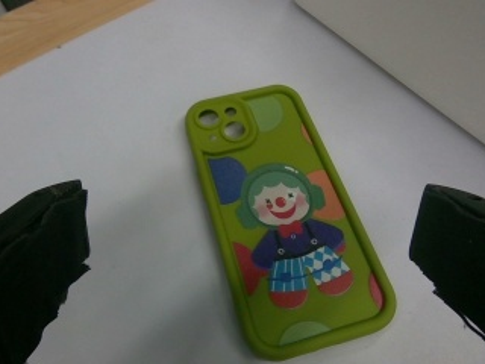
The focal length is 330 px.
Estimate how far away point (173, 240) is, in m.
0.182
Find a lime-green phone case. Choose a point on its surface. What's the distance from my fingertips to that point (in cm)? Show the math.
Where the fingertips would meet: pixel (246, 204), depth ≈ 11.4 cm
Lime-green phone case: pixel (312, 294), depth ≈ 15.9 cm
Ahead = object depth - fingertip depth = 15.9 - 11.4 = 4.5 cm
Right of the fingertips ≈ 3.6 cm
Down from the fingertips ≈ 4.7 cm
Distance = sqrt(ahead^2 + right^2 + down^2) = sqrt(4.5^2 + 3.6^2 + 4.7^2) = 7.4 cm
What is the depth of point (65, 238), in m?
0.079
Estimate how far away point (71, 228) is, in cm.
8.1
